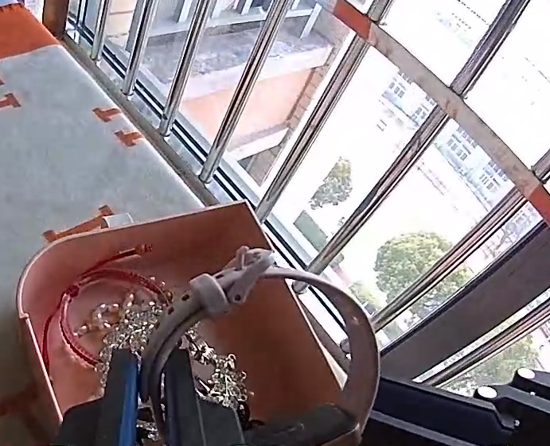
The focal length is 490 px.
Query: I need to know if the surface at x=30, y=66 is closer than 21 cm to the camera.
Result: No
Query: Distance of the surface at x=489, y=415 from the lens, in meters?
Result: Roughly 0.146 m
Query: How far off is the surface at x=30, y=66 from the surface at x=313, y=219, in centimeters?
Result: Roughly 46.3 cm
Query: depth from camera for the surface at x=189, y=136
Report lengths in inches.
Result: Roughly 33.4 in
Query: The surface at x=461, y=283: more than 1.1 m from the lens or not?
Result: No
